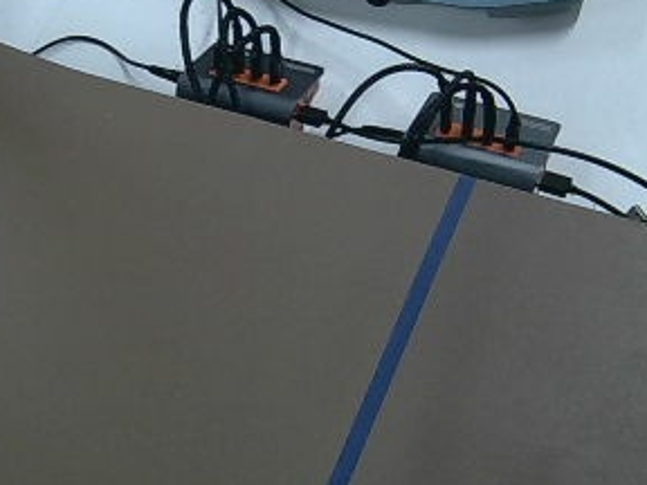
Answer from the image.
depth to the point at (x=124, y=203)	0.627m
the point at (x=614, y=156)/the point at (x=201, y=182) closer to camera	the point at (x=201, y=182)
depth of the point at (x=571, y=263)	0.574m
